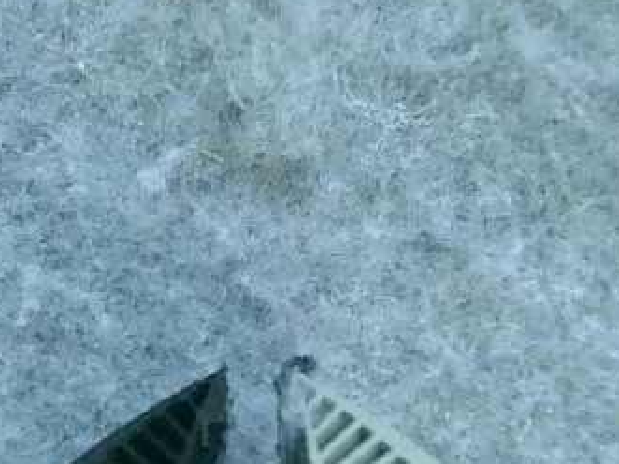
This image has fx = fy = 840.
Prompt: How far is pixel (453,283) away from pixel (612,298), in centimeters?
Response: 2.4 cm

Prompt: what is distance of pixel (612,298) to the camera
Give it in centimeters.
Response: 13.2 cm

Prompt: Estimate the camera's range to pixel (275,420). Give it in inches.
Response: 5.1 in

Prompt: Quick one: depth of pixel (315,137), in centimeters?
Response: 13.6 cm

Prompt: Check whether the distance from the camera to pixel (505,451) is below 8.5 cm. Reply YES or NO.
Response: NO

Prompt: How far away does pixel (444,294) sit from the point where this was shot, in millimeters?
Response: 133 mm

